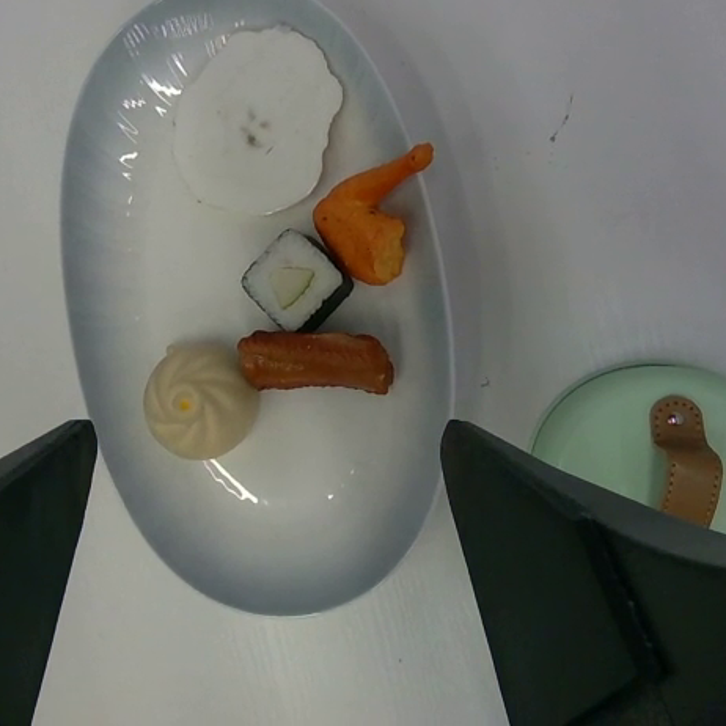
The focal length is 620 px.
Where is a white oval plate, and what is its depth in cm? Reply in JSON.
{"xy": [283, 528], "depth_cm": 32.3}
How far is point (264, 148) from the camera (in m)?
0.310
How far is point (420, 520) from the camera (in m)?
0.282
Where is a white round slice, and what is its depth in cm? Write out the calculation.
Position in the image: (255, 113)
Endpoints: (228, 210), (281, 29)
Span in pixels = sqrt((281 - 228)^2 + (210 - 29)^2) = 189 px
Physical span: about 9.2 cm
Distance from the camera = focal length * physical span / span in pixels = 620 * 9.2 / 189 = 30.2 cm
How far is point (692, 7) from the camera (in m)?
0.274
